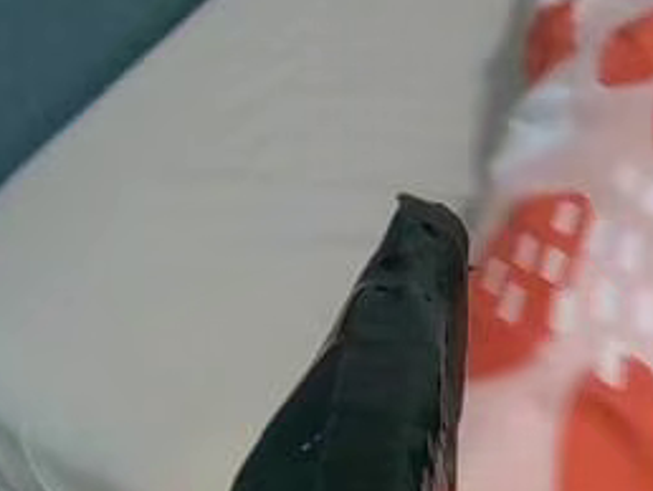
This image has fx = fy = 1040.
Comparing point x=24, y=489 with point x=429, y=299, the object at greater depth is point x=24, y=489.
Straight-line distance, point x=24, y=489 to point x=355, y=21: 40 cm.
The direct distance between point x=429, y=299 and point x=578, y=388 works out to 26 cm.
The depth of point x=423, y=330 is 8 cm.
